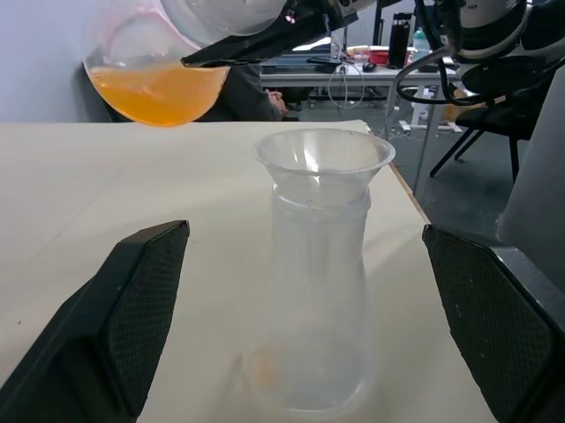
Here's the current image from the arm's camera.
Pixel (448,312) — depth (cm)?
Somewhere near 8.7 centimetres.
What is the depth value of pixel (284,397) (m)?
Its depth is about 0.184 metres.
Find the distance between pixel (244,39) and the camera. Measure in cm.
It's 18.5 centimetres away.
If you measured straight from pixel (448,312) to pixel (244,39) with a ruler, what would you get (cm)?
The distance is about 16.6 centimetres.
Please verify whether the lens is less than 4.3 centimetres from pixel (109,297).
no
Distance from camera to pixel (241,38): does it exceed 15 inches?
no
